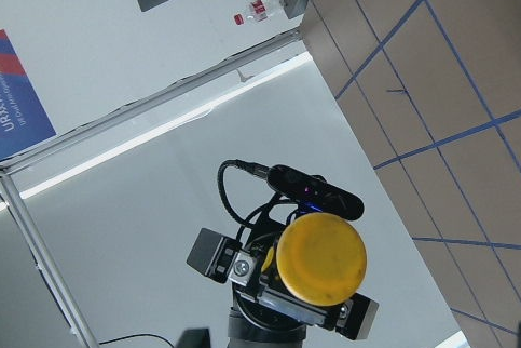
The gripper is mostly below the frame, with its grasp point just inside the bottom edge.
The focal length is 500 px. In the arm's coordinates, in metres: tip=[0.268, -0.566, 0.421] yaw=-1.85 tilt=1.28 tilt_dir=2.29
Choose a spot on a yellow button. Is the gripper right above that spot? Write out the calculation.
Yellow button: at (320, 252)
Going straight down, the gripper lands: right of the picture
Gap right in the picture ≈ -0.042 m
Gap up in the picture ≈ -0.038 m
Picture right, in the arm's axes = (cos(yaw), sin(yaw)) = (cos(-1.85), sin(-1.85)) = (-0.276, -0.961)
Picture up, in the arm's axes = (-sin(yaw), cos(yaw)) = (0.961, -0.276)
Move = gap right × picture right + gap up × picture up = -0.042 × (-0.276, -0.961) + (-0.038) × (0.961, -0.276) = (-0.025, 0.051) m
Target = tip + move = (0.268, -0.566) + (-0.025, 0.051) = (0.243, -0.515) m
Length of the move = √((-0.025)² + 0.051²) = 0.057 m
Lined up (within 0.02 m)? 0.057 ≥ 0.02, so no
